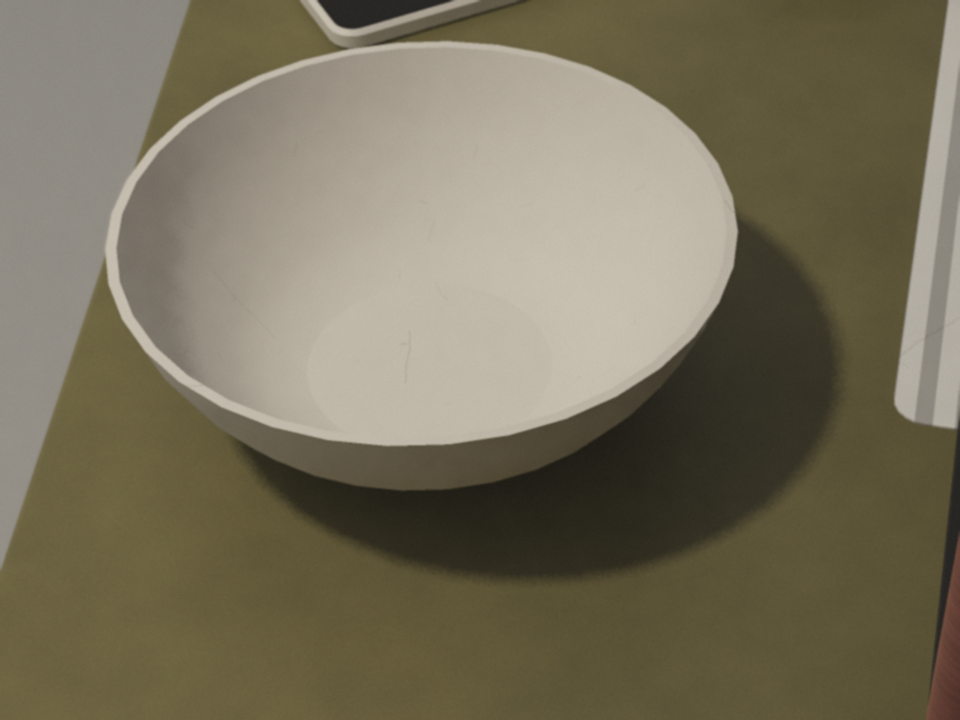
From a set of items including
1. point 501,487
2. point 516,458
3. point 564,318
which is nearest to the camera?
point 516,458

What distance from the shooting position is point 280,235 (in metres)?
0.673

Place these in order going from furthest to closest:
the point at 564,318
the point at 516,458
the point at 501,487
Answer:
1. the point at 564,318
2. the point at 501,487
3. the point at 516,458

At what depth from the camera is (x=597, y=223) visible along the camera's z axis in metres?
0.668

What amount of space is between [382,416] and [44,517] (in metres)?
0.100

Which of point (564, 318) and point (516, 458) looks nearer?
point (516, 458)

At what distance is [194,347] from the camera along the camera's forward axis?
629 mm

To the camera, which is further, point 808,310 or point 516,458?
point 808,310

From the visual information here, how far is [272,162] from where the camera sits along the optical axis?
67.3cm

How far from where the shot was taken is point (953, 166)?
71.9cm

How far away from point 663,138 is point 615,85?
24mm

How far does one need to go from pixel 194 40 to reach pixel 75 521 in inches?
9.25

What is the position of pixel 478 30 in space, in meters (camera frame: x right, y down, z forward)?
(-0.001, -0.118, 0.785)

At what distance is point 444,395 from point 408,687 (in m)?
0.105

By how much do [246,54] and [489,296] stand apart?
0.533ft

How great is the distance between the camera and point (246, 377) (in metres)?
0.638

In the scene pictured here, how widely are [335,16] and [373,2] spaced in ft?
0.051

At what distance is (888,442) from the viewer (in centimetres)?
62.7

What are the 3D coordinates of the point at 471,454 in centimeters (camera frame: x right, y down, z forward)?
(-0.2, 2.4, 55.6)

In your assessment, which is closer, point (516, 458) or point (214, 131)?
point (516, 458)

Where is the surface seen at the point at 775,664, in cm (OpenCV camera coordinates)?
(7.7, 7.9, 56.9)

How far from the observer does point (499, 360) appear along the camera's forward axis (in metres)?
0.651

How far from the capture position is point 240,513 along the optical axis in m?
0.614
